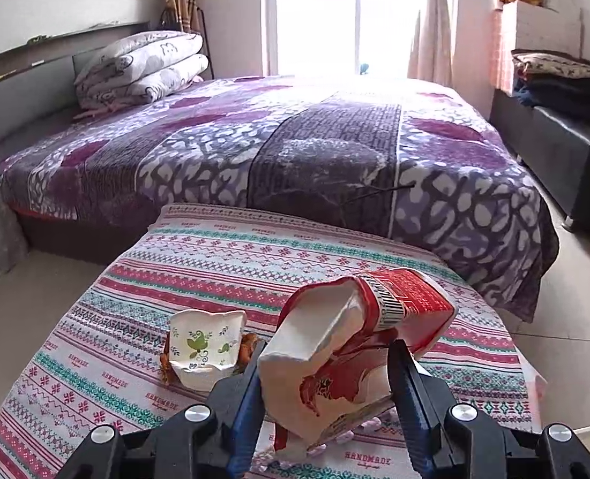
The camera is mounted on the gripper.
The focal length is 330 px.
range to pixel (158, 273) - 46 cm.
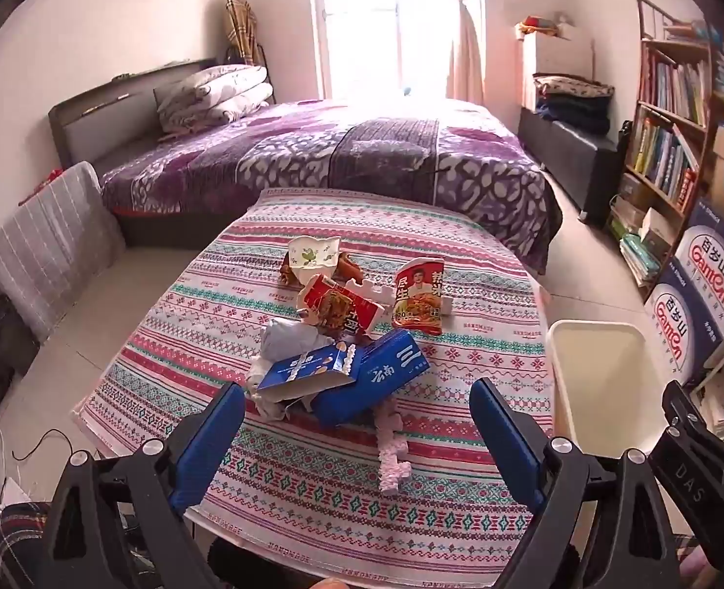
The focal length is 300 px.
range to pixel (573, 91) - 115 cm.
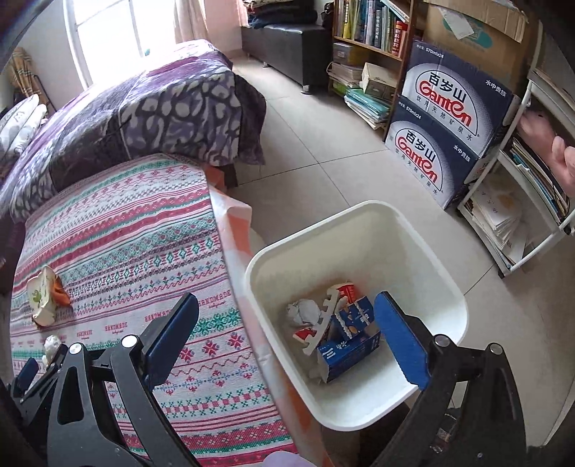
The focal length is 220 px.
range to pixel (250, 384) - 17 cm.
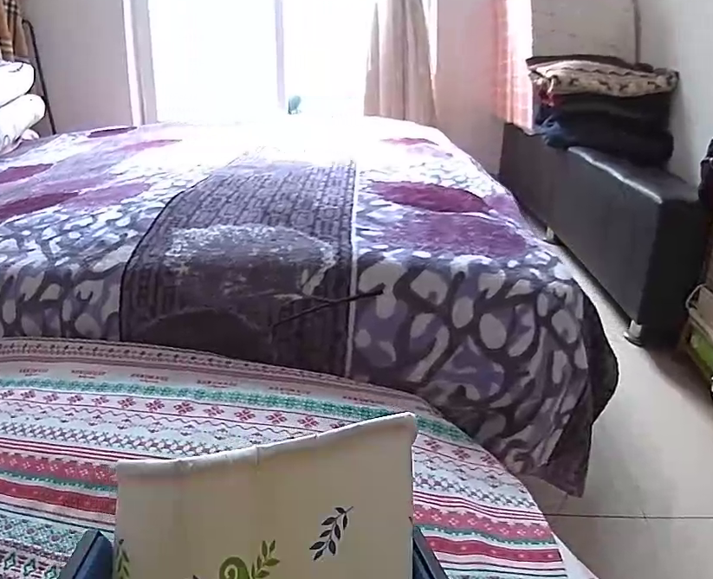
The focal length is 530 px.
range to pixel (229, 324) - 57 cm.
